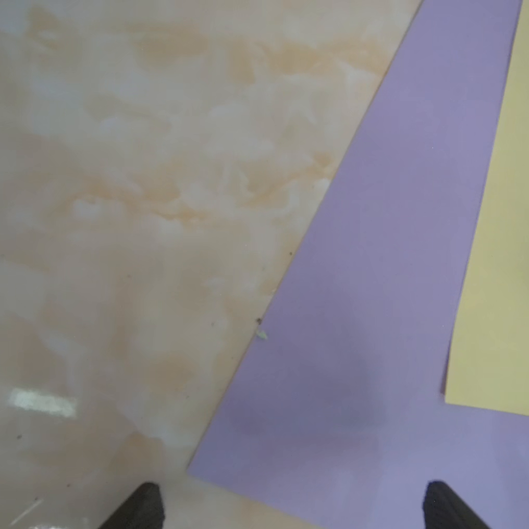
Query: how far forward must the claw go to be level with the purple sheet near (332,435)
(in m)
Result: 0.018m
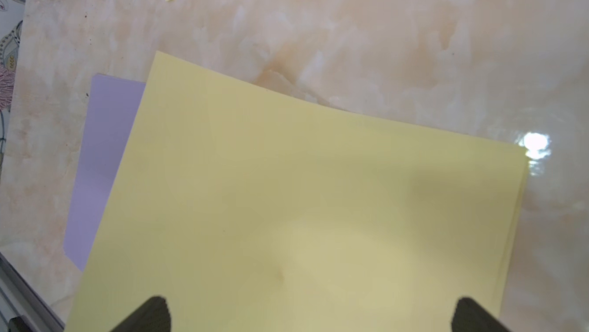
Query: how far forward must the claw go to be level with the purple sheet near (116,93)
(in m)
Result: 0.248m
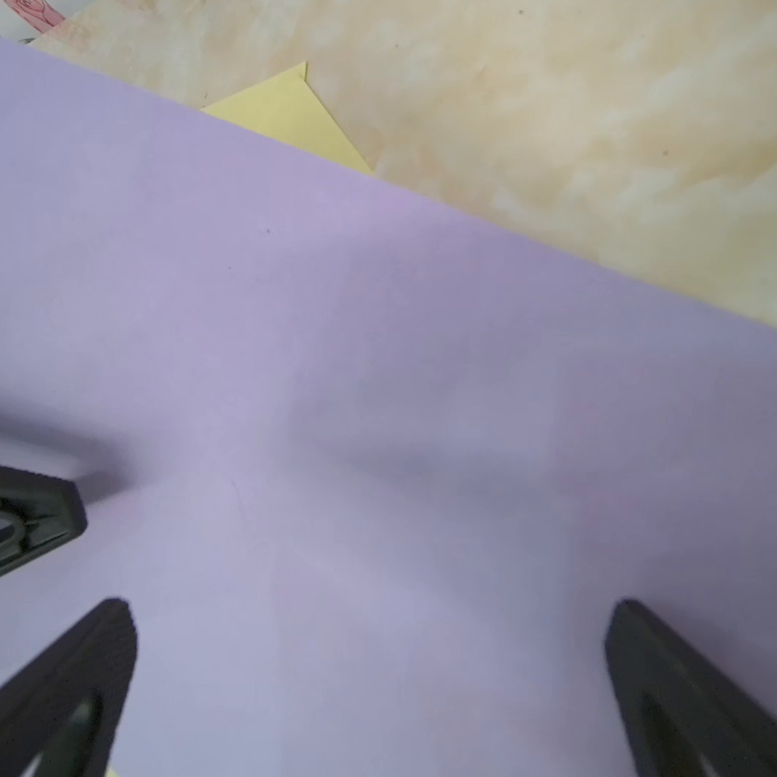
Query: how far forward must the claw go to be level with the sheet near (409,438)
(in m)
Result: 0.042m
